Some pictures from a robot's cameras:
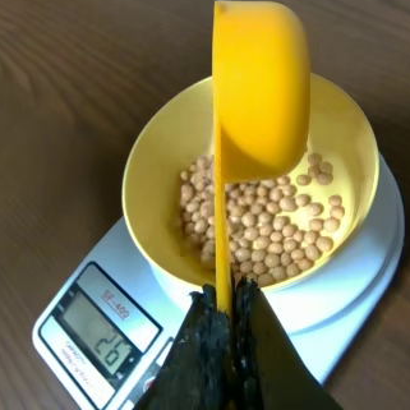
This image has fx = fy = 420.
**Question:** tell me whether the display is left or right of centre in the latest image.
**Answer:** left

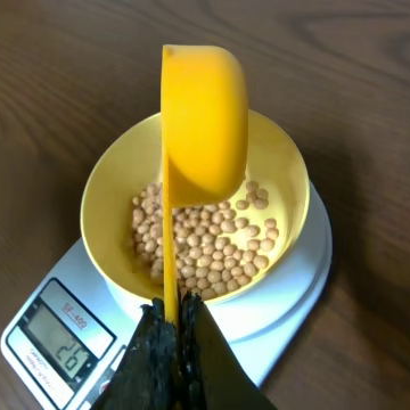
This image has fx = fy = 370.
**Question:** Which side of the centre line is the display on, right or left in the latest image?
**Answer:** left

